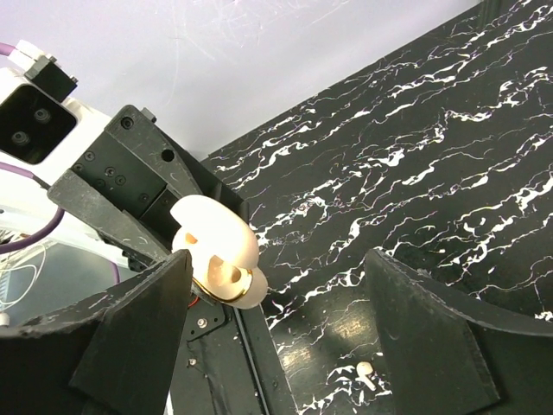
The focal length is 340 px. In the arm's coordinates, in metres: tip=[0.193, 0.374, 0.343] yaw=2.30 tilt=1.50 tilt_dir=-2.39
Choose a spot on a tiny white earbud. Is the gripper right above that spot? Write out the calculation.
Tiny white earbud: at (365, 369)
Going straight down, the gripper lands at: (371, 379)
Offset right in the image ≈ -0.005 m
Offset up in the image ≈ 0.010 m
Image right, in the arm's axes = (cos(yaw), sin(yaw)) = (cos(2.30), sin(2.30)) = (-0.666, 0.746)
Image up, in the arm's axes = (-sin(yaw), cos(yaw)) = (-0.746, -0.666)
Move = offset right · image right + offset up · image up = -0.005 · (-0.666, 0.746) + 0.010 · (-0.746, -0.666) = (-0.004, -0.010) m
Goal = tip + move = (0.193, 0.374) + (-0.004, -0.010) = (0.189, 0.364) m
Distance to move = √((-0.004)² + (-0.010)²) = 0.011 m
Lined up (within 0.02 m)? 0.011 < 0.02, so yes
